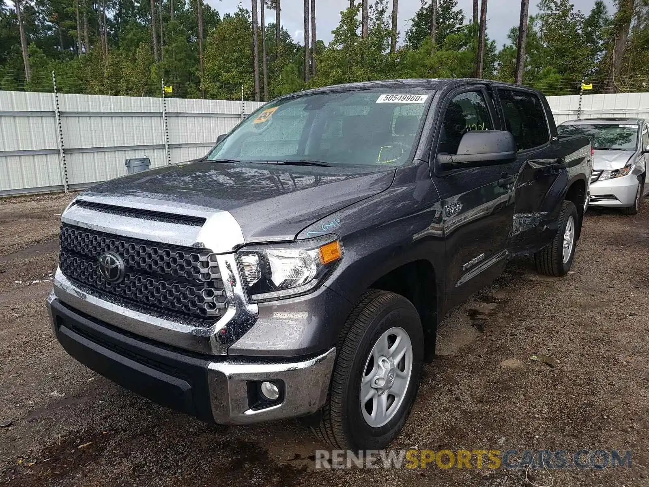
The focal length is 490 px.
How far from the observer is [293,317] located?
1973 mm

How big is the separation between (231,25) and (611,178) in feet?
107

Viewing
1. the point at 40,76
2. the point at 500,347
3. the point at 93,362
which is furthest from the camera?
the point at 40,76

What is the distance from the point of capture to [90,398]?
3074 mm

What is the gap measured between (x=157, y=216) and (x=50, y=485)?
1.39 metres

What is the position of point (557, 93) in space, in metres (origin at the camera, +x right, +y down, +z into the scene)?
(9.89, -6.35, 20.94)

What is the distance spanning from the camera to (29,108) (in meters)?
11.4

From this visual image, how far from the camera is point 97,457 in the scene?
2518mm

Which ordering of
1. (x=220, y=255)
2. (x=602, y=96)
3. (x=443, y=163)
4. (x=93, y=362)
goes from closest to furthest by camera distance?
(x=220, y=255) → (x=93, y=362) → (x=443, y=163) → (x=602, y=96)

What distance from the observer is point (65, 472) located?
7.91 ft

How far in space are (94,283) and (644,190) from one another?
10.2m

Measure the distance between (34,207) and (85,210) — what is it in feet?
30.5

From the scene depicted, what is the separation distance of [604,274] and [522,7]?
16410 mm

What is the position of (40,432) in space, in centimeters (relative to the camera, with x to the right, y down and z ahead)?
(-157, 105, 274)

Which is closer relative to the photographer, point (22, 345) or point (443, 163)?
point (443, 163)

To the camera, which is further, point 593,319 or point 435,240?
point 593,319

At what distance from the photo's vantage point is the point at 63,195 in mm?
11891

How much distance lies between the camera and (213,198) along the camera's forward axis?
218cm

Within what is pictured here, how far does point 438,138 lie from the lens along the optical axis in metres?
2.98

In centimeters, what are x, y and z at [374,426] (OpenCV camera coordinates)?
(24, 90, 243)

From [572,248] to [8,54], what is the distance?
228 feet

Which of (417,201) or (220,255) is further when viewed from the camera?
(417,201)

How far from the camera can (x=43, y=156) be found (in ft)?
38.9
